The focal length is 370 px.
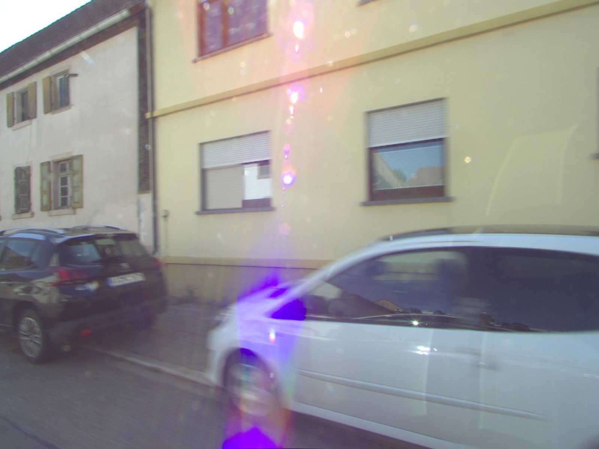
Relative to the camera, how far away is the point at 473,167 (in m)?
5.19

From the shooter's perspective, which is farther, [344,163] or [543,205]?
[344,163]

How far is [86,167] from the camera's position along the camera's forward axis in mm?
9521

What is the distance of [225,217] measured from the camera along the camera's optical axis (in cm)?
721

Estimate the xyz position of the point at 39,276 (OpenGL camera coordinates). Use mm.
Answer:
(-2923, -560, -3937)

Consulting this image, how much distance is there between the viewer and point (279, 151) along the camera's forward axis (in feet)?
21.6

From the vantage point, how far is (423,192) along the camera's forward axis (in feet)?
18.5

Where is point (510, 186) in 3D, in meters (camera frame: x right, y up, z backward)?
(2.74, 0.48, -5.00)

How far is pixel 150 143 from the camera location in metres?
8.83

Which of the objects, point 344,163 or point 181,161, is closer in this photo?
point 344,163

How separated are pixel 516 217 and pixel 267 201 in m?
3.93

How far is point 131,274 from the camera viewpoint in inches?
182

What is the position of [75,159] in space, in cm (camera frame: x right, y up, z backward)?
(-615, 171, -973)

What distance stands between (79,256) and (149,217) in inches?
164

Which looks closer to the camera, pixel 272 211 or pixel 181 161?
pixel 272 211

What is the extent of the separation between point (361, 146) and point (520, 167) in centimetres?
214

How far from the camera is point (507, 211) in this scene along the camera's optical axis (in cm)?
498

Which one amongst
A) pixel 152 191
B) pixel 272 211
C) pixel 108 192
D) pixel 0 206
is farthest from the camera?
pixel 0 206

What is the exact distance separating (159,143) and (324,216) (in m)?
4.33

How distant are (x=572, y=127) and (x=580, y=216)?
1.04 m

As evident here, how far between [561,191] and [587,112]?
0.91 meters

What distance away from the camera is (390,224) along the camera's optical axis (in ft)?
18.7

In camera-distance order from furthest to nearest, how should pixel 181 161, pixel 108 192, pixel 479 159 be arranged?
pixel 108 192 > pixel 181 161 > pixel 479 159
